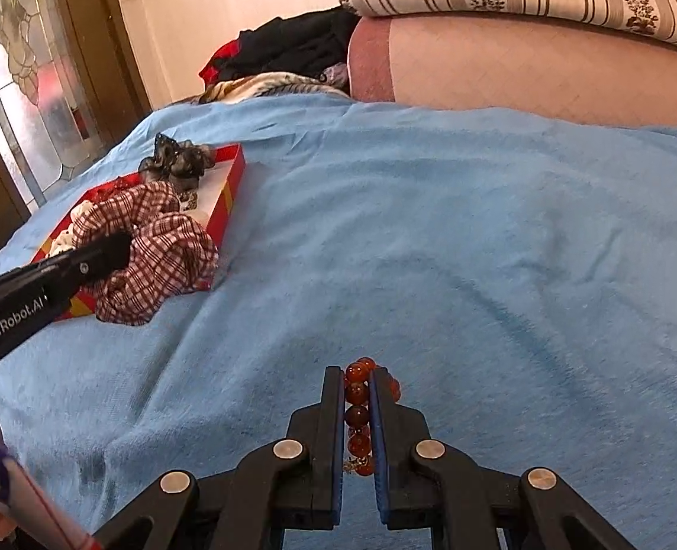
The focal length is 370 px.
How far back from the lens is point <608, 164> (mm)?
Approx. 329 mm

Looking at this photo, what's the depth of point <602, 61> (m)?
Approx. 0.413 m

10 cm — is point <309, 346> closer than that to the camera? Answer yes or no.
No

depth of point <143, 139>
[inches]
Approx. 27.0 in

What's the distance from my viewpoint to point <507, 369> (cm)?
Approx. 18.1 cm

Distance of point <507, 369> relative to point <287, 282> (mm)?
Approx. 165 mm

